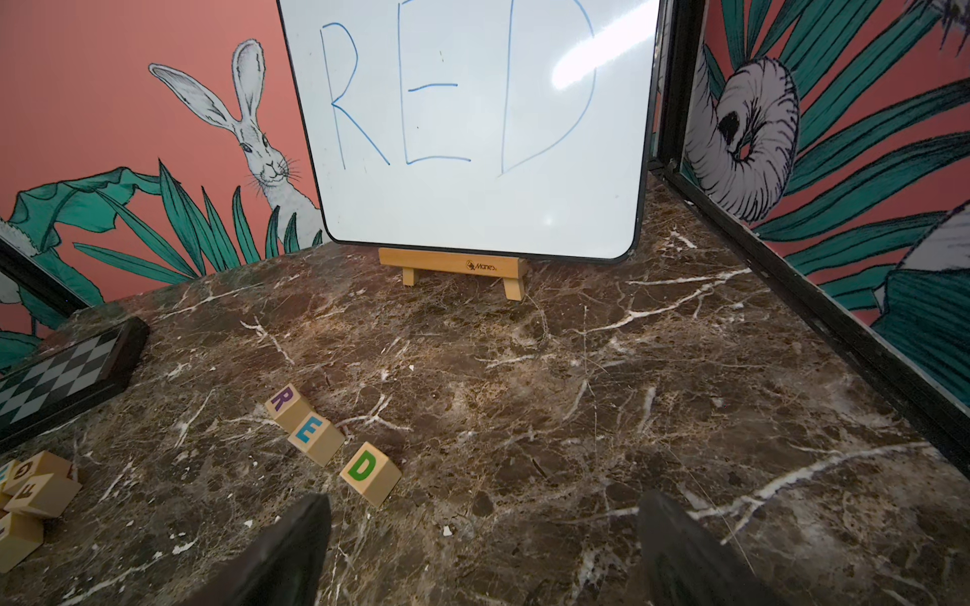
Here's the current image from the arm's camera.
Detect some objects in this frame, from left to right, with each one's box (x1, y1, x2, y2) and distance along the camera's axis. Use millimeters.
wooden letter block: [265, 383, 313, 433]; 330 mm
small whiteboard: [278, 0, 658, 261]; 327 mm
wooden letter block: [288, 412, 345, 466]; 300 mm
wooden letter block: [341, 442, 402, 507]; 276 mm
wooden easel stand: [378, 247, 527, 300]; 355 mm

